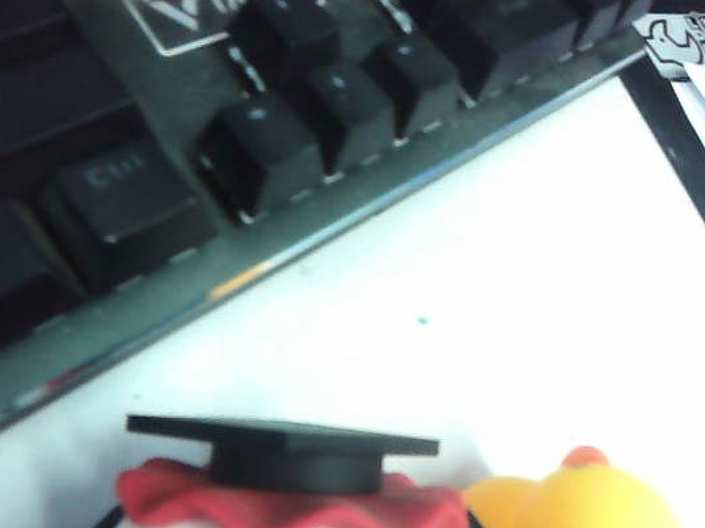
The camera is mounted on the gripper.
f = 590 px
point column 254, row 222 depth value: 105 millimeters.
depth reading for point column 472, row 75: 128 millimeters.
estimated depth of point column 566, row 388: 145 millimeters.
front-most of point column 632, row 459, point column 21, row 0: Point column 21, row 0.
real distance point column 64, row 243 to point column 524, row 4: 109 millimeters.
